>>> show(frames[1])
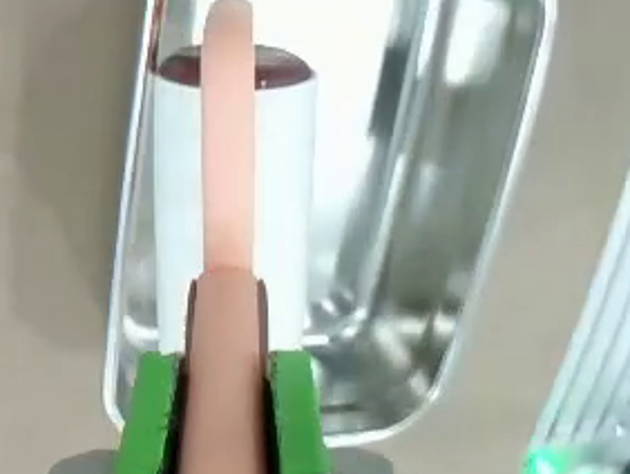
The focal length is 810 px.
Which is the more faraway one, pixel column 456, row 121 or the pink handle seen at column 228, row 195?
That's pixel column 456, row 121.
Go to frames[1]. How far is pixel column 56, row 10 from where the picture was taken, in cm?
I'd estimate 23.8cm.
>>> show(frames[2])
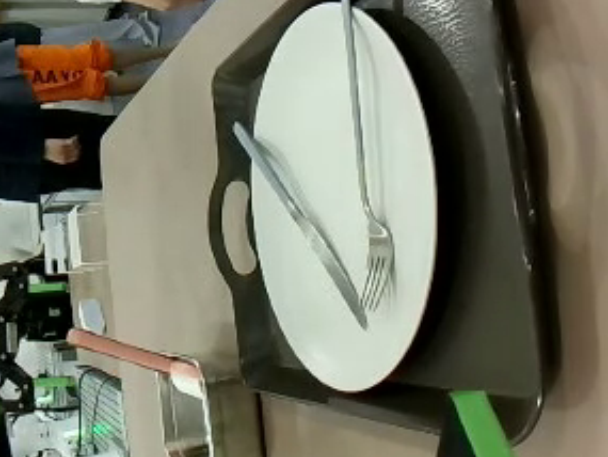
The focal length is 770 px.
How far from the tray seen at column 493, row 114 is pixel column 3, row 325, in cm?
The distance is about 52.6cm.
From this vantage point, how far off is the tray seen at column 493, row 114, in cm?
Looks like 39.0cm.
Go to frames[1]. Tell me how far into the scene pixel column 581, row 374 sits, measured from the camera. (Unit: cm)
Pixel column 581, row 374 sits about 64.5cm away.
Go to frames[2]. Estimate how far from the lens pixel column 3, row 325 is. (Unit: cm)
That's 70.8cm.
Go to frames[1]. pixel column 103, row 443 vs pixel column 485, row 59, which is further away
That would be pixel column 103, row 443.
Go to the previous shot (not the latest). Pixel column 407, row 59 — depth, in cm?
Roughly 29.1cm.
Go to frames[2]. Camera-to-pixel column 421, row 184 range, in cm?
About 42.1cm.
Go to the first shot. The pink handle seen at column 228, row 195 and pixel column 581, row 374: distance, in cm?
Best guess: 54.6cm.
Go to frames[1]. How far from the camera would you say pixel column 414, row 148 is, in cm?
30.2cm or so.
